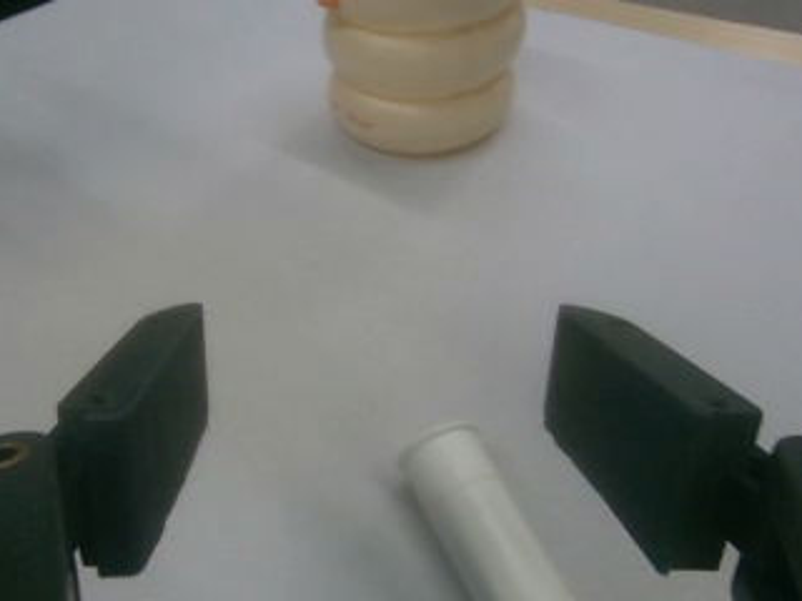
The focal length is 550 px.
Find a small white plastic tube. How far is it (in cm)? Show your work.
Location: (482, 529)
Edge pixels: (446, 548), (517, 506)
Size in the image = √((517 − 446)² + (548 − 506)²) = 82 px
Actual size ≈ 2.3 cm
Distance = focal length × actual size / size in the image = 550 × 2.3 / 82 = 15.4 cm
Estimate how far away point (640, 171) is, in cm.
27.5
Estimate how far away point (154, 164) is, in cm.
31.6
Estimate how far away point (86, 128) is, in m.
0.350
